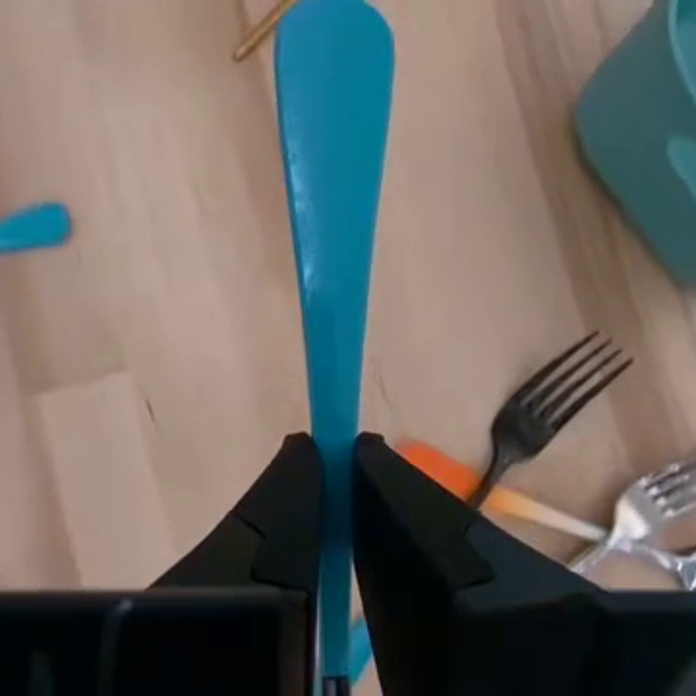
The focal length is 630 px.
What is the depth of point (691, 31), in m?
0.297
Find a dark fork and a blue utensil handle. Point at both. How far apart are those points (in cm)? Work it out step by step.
Dark fork: at (559, 389), depth ≈ 28.3 cm
Blue utensil handle: at (35, 229), depth ≈ 27.3 cm
Offset across the image ≈ 24.4 cm
Depth offset = 28.3 - 27.3 = 1.0 cm
Total distance = sqrt(offset across the image^2 + depth offset^2) = sqrt(24.4^2 + 1.0^2) = 24.4 cm
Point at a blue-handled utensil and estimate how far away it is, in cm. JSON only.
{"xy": [335, 39], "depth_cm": 10.2}
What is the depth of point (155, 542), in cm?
26.8
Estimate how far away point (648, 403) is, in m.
0.285
